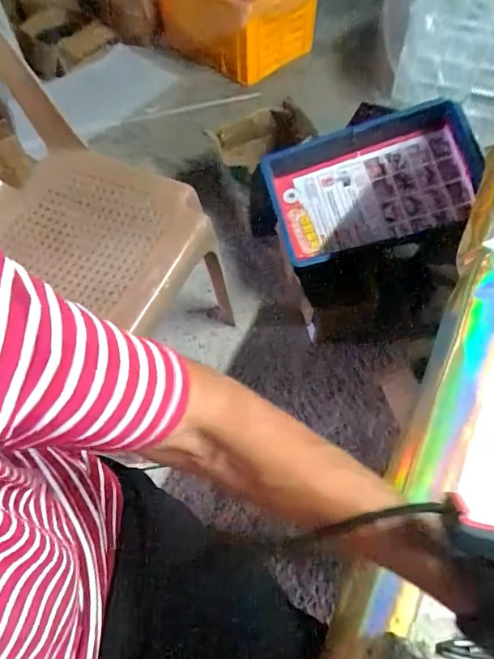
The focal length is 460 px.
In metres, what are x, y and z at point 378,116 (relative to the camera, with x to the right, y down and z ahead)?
(0.279, -0.452, 0.973)

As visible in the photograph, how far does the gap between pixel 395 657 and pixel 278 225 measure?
2.896ft

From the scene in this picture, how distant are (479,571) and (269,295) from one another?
912 mm

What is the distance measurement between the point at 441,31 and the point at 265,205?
2.244ft

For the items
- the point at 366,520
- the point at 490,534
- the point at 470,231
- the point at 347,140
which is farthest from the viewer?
the point at 347,140

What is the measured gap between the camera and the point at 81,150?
75.6cm

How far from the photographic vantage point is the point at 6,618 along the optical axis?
235 millimetres

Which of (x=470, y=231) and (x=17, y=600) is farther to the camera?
(x=470, y=231)

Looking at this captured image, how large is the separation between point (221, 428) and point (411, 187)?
0.89m

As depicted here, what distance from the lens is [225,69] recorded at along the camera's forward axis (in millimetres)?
1386

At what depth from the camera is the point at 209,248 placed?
2.404 ft

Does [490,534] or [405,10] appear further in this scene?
[405,10]

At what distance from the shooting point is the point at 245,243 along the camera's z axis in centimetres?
110.2

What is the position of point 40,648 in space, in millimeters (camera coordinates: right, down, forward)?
(-118, 182, 257)

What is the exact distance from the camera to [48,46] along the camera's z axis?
4.494 feet

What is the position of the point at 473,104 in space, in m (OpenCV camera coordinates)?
(0.628, -0.625, 1.283)

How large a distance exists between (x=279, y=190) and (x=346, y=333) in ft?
1.18

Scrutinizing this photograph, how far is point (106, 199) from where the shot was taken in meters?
0.74

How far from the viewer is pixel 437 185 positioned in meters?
0.97

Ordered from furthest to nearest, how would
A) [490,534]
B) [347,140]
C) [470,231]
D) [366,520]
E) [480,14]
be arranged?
1. [480,14]
2. [347,140]
3. [470,231]
4. [366,520]
5. [490,534]

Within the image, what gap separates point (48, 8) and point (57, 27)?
0.05m

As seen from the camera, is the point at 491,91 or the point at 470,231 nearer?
the point at 470,231

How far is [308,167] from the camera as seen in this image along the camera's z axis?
39.90 inches
